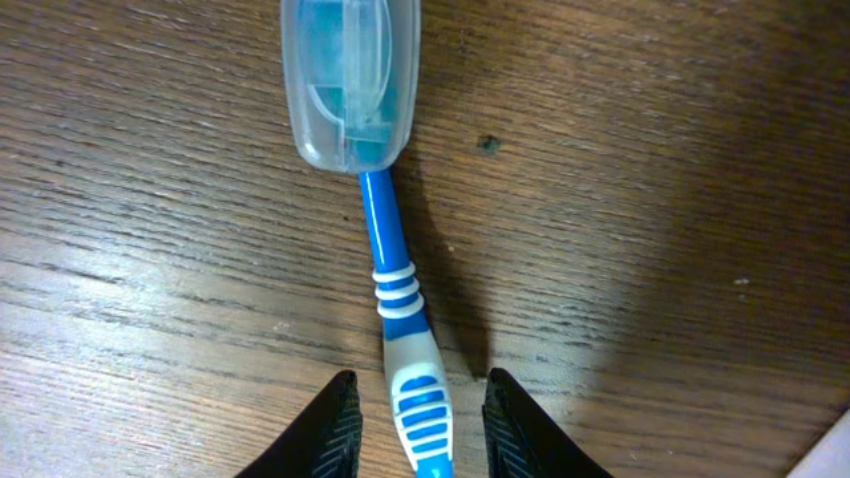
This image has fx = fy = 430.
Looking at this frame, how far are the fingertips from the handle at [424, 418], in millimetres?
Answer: 5 millimetres
